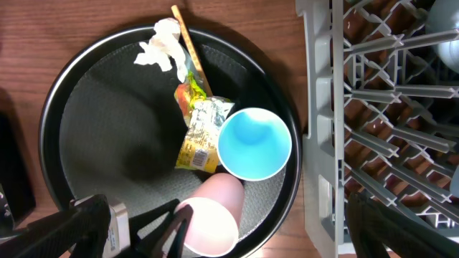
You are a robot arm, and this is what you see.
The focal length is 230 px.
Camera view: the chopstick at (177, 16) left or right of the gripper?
left
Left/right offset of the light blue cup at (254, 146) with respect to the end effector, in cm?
right: 3.4 cm
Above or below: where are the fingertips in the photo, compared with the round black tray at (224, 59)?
below
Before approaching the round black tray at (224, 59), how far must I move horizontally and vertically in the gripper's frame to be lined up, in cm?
left: 0.6 cm; up: 2.6 cm
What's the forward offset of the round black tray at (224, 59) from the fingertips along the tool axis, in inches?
9.4 in
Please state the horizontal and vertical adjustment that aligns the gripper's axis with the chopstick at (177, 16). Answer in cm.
left: 5.9 cm; up: 7.7 cm
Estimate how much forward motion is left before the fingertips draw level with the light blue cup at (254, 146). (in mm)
195 mm
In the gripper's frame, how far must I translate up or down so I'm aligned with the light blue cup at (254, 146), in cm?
down: 7.7 cm
